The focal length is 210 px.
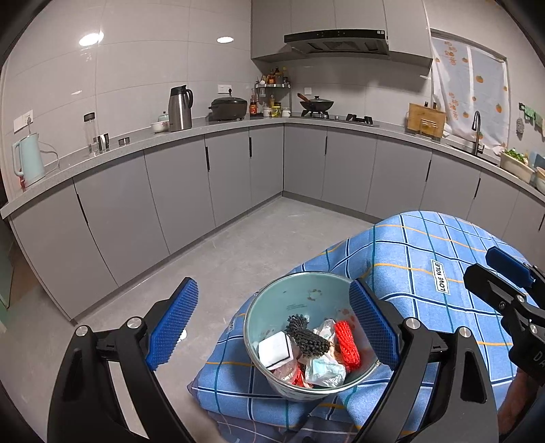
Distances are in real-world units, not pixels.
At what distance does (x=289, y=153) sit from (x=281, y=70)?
1.10 meters

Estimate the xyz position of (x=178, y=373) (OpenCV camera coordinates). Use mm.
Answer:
(-398, 631, 656)

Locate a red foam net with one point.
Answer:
(347,344)

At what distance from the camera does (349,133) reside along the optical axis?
1.42m

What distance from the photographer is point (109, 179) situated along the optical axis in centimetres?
73.7

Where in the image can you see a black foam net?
[307, 336]

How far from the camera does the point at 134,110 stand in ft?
3.67

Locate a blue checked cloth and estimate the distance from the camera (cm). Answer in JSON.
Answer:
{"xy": [409, 245], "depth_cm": 39.8}

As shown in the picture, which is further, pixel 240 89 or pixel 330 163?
pixel 240 89

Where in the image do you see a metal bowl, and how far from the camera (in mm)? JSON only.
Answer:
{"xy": [296, 290], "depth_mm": 385}

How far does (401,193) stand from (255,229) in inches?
45.71

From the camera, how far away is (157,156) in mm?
918

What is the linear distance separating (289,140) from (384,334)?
73.14 inches

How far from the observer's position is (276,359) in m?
0.30

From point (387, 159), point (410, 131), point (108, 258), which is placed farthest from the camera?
point (410, 131)

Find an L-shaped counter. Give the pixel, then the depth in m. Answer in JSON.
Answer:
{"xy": [238, 124], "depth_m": 1.287}

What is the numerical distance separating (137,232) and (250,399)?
3.202 ft

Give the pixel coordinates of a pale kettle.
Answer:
(29,160)

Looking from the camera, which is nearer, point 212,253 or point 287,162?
point 212,253

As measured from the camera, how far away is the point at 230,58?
5.142 feet

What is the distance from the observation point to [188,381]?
2.064 ft

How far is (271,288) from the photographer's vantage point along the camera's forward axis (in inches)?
13.62

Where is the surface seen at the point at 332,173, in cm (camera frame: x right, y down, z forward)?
(49.3, -41.4, 166.2)
